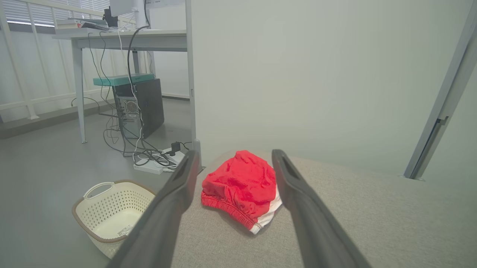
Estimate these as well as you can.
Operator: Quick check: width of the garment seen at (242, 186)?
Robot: 15.2 centimetres
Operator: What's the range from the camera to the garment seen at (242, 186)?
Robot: 35.9 centimetres
